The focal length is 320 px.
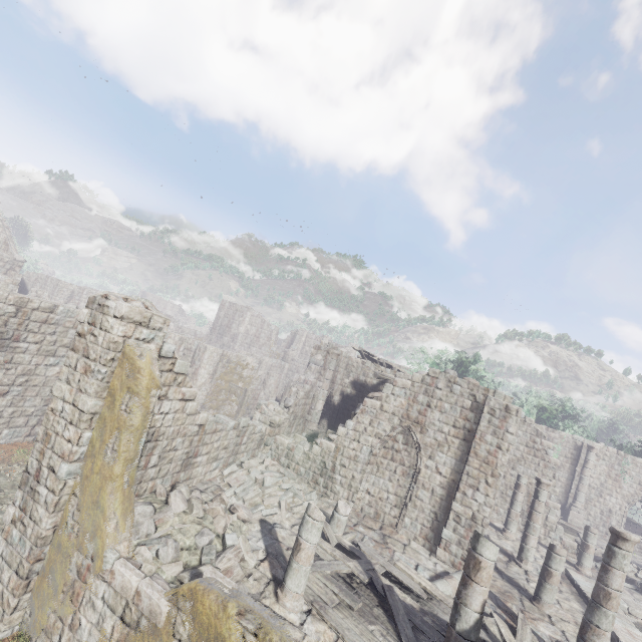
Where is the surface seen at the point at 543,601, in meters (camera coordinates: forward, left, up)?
(11.34, -7.85, -9.90)

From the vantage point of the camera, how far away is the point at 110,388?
7375mm

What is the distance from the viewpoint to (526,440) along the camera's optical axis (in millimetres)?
20812

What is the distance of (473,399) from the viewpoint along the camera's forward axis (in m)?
13.6

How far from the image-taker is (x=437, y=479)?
43.5ft

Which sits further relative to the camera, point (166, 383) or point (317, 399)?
point (317, 399)

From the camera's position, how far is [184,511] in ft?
29.1

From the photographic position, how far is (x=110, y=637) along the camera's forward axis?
5.99 meters

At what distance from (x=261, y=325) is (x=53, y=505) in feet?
134

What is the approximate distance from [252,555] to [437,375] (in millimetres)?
9748

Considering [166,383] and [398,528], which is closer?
[166,383]

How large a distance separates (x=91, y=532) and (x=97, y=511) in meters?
0.41

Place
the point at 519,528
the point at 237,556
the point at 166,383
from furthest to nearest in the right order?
the point at 519,528 > the point at 166,383 > the point at 237,556

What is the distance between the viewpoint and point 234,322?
163ft

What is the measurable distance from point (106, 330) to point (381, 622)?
9.68 metres

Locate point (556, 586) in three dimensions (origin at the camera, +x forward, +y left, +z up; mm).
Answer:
(11352, -8319, -9383)

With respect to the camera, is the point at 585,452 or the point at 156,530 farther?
the point at 585,452

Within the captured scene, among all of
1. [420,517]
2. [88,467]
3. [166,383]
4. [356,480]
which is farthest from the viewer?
[356,480]

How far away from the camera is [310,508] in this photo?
8016mm

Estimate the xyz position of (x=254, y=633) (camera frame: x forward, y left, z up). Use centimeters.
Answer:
(511, 106, -498)

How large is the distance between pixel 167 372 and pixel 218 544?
477 cm

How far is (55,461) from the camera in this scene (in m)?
7.09

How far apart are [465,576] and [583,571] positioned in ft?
51.3
